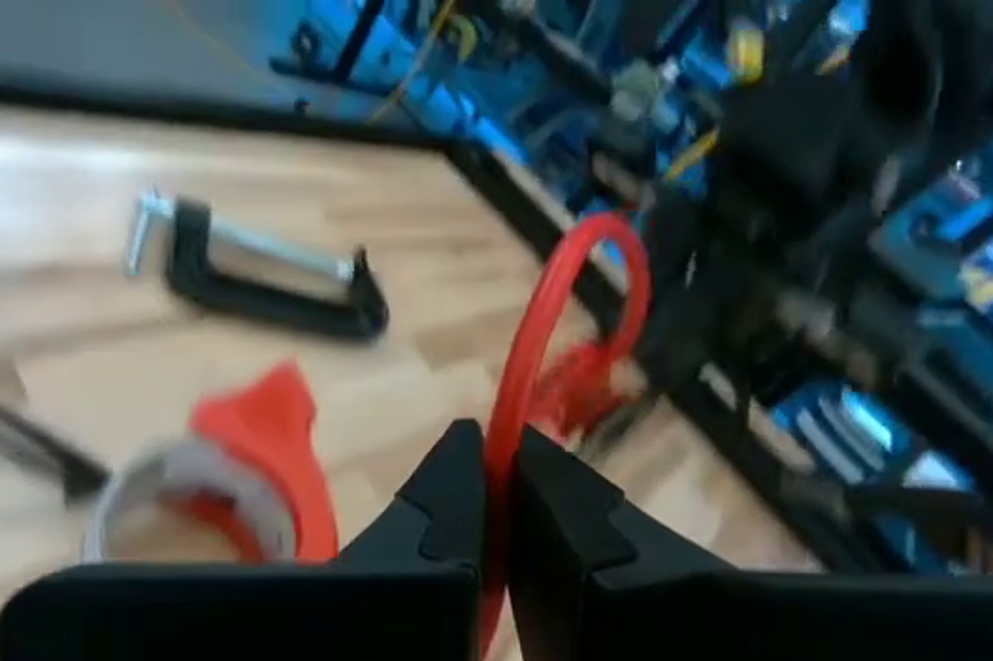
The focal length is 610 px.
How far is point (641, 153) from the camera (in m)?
0.308
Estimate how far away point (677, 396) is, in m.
0.620
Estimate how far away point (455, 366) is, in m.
0.464
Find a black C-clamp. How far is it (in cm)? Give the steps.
Pixel: (353, 319)
Edges: (133, 236), (387, 309)
Size in the image = √((387 − 133)² + (309 − 236)²) = 264 px
Physical size ≈ 17.0 cm
Distance = focal length × physical size / size in the image = 610 × 17.0 / 264 = 39.3 cm
